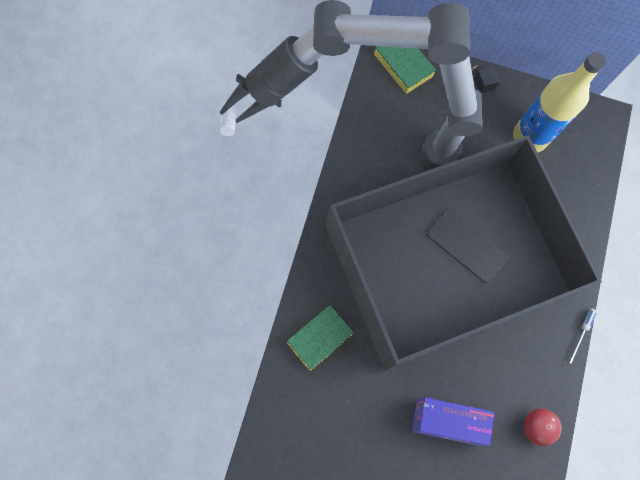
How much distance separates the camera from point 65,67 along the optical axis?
2.23m

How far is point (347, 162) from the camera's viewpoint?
1401 millimetres

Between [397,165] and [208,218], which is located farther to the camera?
[208,218]

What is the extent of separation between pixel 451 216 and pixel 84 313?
1.17 metres

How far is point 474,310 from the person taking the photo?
4.377 ft

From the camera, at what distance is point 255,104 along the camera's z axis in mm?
1260

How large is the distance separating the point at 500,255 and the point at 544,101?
299mm

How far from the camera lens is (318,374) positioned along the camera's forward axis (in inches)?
50.53

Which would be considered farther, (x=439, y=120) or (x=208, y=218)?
(x=208, y=218)

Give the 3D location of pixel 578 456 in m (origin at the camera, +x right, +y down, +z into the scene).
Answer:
(0.740, 0.620, 2.014)

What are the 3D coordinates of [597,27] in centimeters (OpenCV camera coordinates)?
(60.1, -46.0, 152.3)

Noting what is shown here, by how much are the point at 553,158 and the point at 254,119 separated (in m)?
1.07

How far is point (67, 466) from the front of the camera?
6.264ft

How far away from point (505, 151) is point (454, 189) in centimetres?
12.6

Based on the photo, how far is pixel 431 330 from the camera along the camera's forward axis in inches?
51.87

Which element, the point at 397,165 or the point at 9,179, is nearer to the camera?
the point at 397,165

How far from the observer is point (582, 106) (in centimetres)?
125.5
